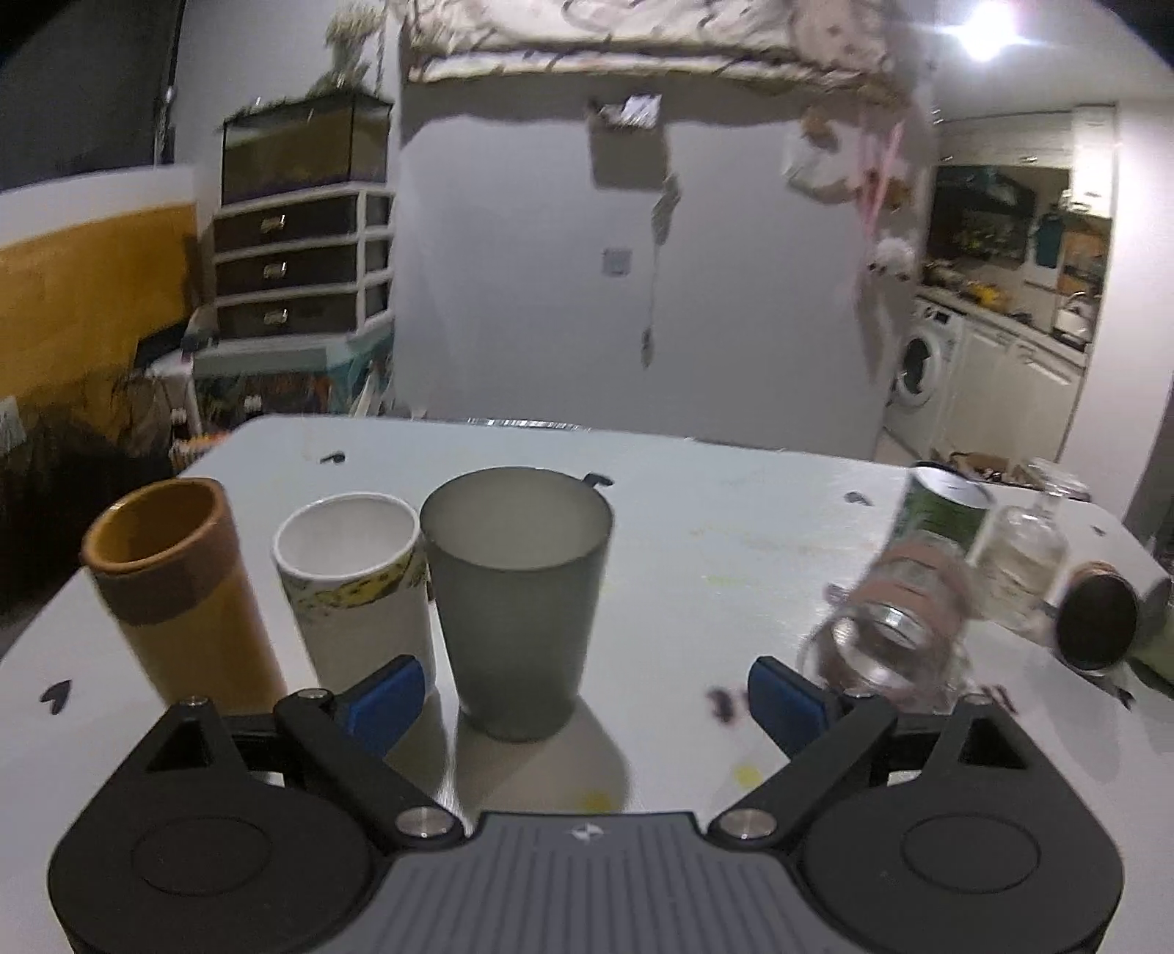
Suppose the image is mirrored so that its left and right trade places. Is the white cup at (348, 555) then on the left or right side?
Right
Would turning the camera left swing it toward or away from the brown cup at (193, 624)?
Toward
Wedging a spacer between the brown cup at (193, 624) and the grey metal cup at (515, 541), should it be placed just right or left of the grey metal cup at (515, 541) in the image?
Left
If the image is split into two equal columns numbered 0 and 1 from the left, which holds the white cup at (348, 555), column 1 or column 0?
Column 0
